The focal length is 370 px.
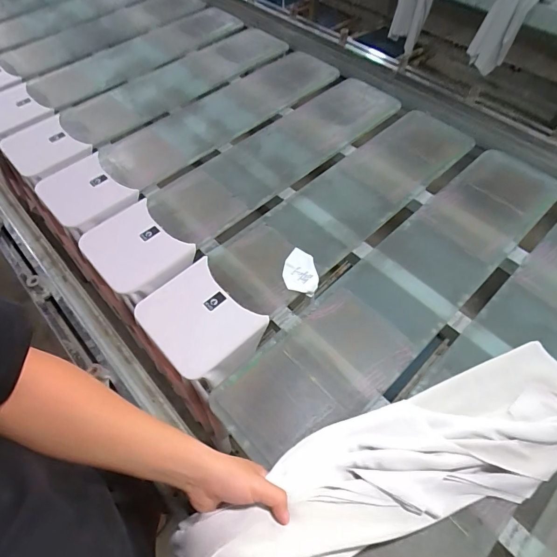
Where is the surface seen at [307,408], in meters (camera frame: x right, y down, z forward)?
(0.046, 0.207, 0.592)

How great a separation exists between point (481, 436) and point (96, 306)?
2.220ft

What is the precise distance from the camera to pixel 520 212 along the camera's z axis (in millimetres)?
818

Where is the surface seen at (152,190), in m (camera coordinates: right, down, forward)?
(-0.294, -0.206, 0.867)

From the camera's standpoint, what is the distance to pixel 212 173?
87.2 centimetres

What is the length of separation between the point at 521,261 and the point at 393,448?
0.488 metres

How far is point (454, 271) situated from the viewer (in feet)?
2.398

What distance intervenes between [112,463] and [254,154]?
0.701 metres

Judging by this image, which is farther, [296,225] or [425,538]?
[296,225]

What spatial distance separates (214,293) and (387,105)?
0.727 metres

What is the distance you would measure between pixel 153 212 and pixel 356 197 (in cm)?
45.2

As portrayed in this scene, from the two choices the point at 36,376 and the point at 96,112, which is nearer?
the point at 36,376

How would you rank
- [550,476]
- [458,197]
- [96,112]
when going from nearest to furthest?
[550,476], [458,197], [96,112]

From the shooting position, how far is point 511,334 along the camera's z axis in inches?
26.14

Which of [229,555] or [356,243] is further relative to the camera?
[356,243]

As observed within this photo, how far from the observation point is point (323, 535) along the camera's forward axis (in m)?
0.450

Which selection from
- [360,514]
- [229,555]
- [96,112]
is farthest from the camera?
[96,112]

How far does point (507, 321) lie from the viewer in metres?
0.677

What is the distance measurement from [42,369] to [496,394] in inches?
24.37

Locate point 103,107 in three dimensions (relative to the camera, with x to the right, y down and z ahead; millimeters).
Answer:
(-499, -487, 1057)

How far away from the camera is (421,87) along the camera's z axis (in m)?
1.283

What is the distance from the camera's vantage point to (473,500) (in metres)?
0.515

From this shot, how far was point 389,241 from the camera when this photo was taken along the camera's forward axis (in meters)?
0.761
